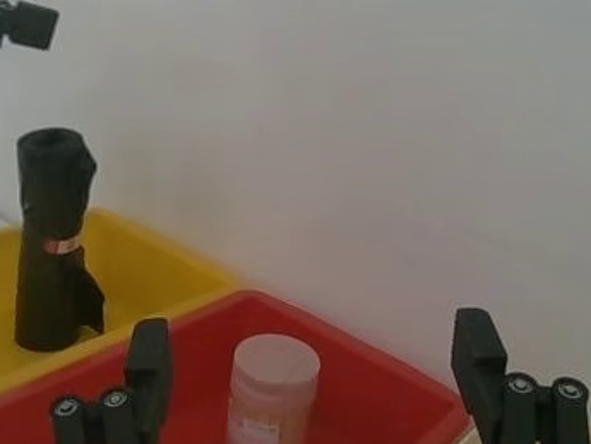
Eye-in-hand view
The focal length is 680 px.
(1) The surface at (322, 240) or the surface at (502, 153): which one is nearer the camera?
Solution: surface at (502, 153)
(2) The surface at (309, 328) — depth, in cm?
Solution: 45.5
(3) The surface at (122, 50) is it farther from camera than the surface at (249, 374)? Write 1 for yes and 0 for no.
Solution: 1
(4) distance from camera to the surface at (187, 180), in cm?
Solution: 54.1
(5) depth of the surface at (254, 237)
I need it in cm.
Solution: 51.4
